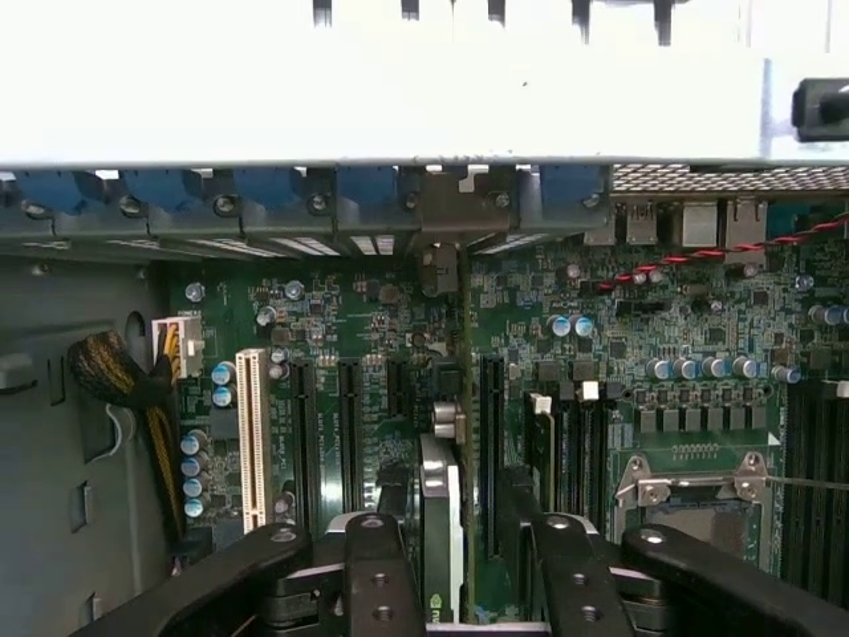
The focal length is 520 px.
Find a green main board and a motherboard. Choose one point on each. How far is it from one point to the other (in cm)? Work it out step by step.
Green main board: at (364, 311), depth ≈ 22.5 cm
Motherboard: at (608, 365), depth ≈ 23.3 cm
Offset in the image plane ≈ 11.1 cm
Depth offset = 23.3 - 22.5 = 0.8 cm
Distance = √(offset in the image plane² + depth offset²) = √(11.1² + 0.8²) = 11.1 cm
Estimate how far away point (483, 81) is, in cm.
7.5
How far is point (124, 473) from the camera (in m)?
0.193
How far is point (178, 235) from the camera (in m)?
0.117
